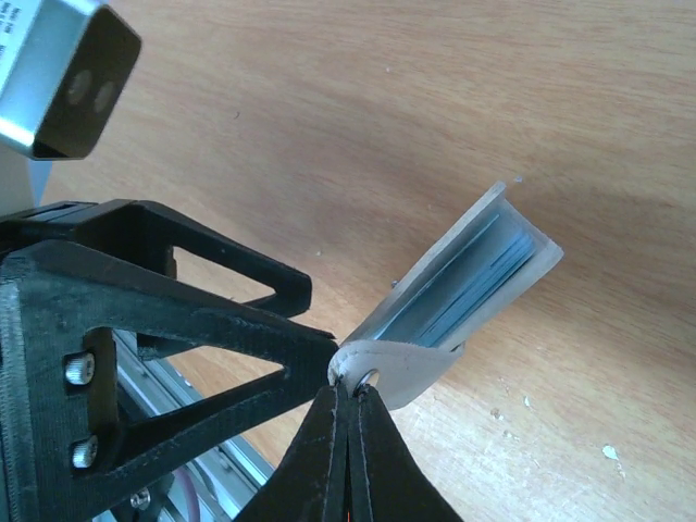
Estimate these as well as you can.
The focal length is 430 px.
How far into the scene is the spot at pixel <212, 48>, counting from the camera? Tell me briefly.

The spot at pixel <212, 48> sits about 0.33 m away.

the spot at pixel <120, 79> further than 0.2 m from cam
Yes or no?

No.

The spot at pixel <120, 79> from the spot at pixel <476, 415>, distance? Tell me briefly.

Estimated: 0.19 m.

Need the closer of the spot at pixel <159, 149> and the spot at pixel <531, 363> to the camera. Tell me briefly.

The nearer one is the spot at pixel <531, 363>.

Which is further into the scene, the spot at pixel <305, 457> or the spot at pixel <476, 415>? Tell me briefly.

It would be the spot at pixel <476, 415>.

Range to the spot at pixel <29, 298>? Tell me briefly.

Somewhere near 0.08 m.

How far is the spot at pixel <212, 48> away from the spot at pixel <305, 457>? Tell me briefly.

Roughly 0.34 m in a straight line.

